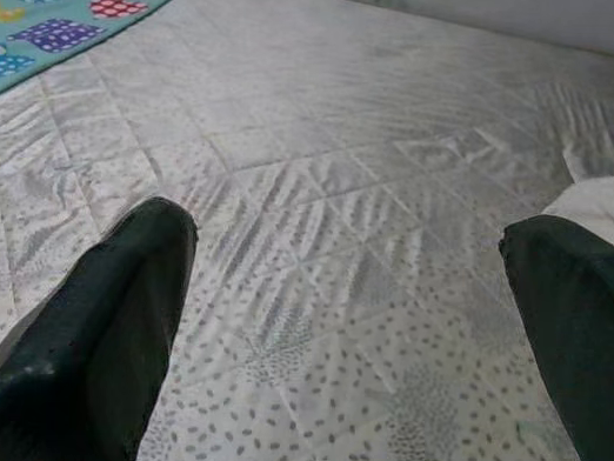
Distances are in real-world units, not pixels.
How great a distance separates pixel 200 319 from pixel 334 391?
0.525 ft

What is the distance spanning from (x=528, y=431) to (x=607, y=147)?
0.660 metres

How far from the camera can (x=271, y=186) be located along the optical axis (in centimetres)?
69.3

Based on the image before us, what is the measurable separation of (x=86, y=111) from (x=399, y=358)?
626mm

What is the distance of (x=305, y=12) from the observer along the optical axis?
3.966 ft

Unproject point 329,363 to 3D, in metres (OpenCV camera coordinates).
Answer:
(0.024, 0.137, 0.500)

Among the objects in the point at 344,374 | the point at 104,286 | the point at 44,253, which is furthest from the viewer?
the point at 44,253

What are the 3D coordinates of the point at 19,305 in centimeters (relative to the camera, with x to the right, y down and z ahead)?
(-30.2, 7.8, 51.1)

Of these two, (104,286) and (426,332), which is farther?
(426,332)

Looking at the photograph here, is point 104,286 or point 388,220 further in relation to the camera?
point 388,220

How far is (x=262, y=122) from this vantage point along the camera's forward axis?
0.813m

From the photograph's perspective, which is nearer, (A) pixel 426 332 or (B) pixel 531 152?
(A) pixel 426 332

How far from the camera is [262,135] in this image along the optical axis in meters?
0.786

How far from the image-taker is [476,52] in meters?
1.150

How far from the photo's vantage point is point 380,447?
0.447 meters

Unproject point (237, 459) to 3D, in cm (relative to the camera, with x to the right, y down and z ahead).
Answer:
(-6.0, 19.8, 42.5)

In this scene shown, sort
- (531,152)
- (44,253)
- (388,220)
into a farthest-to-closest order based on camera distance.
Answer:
(531,152), (388,220), (44,253)

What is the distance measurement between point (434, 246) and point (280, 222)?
0.689ft

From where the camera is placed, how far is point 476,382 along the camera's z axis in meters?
0.508

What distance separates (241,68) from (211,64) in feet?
0.204

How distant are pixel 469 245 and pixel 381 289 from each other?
0.164m

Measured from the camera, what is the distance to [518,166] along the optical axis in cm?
81.9

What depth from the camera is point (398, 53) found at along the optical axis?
3.580 ft
